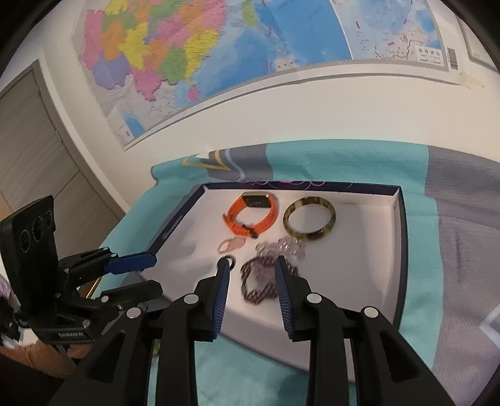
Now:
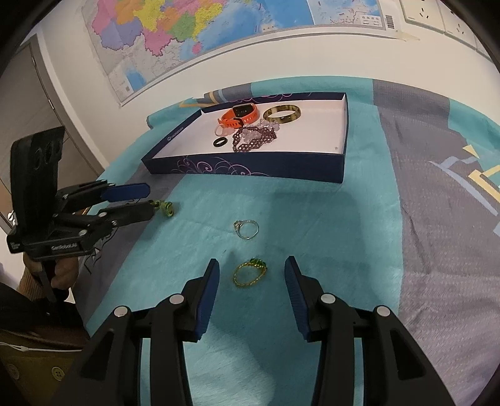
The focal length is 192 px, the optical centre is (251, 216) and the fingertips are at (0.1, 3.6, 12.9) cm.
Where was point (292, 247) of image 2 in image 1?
out of view
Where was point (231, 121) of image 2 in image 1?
[239, 229]
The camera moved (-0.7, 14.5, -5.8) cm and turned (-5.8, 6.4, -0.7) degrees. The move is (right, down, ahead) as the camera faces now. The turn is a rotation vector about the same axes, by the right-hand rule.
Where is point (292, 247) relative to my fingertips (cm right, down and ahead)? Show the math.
Same point in image 1: out of view, so can't triangulate
Estimated depth ~ 13.6 cm
Right of the camera = (x - centre x) * depth / focal length = (292 - 251) * 13.6 / 192 = 2.9 cm
Down from the camera = (y - centre y) * depth / focal length = (247 - 216) * 13.6 / 192 = 2.2 cm
From the fingertips = (right, down, depth) - fingertips = (2.9, 2.2, 13.6) - (0.1, 3.6, 12.9) = (2.8, -1.4, 0.7) cm
Between the fingers? maybe
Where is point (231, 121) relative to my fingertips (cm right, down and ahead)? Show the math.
Same point in image 1: (239, 229)
Lens distortion: too large to triangulate
Estimated depth ~ 28.2 cm
Right of the camera ~ -3.2 cm
Down from the camera ~ -15.3 cm
From the fingertips = (right, down, depth) - fingertips = (-3.2, -15.3, 28.2) - (0.1, 3.6, 12.9) = (-3.3, -18.9, 15.3) cm
Between the fingers? no
